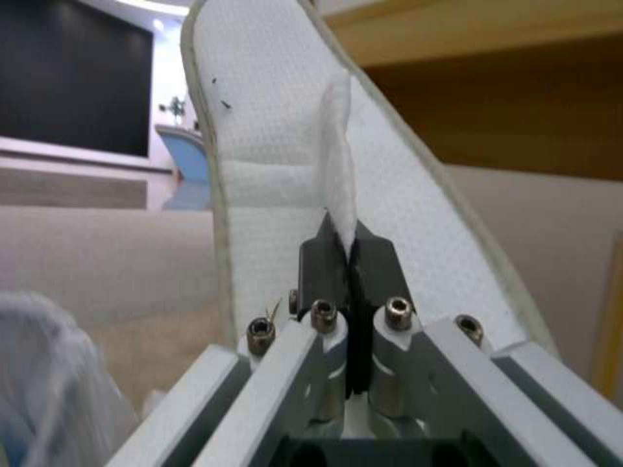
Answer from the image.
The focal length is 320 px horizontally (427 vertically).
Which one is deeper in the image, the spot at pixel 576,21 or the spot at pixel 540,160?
The spot at pixel 540,160
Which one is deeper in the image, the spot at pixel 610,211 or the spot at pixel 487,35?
The spot at pixel 610,211
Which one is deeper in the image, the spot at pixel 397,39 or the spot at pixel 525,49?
The spot at pixel 397,39
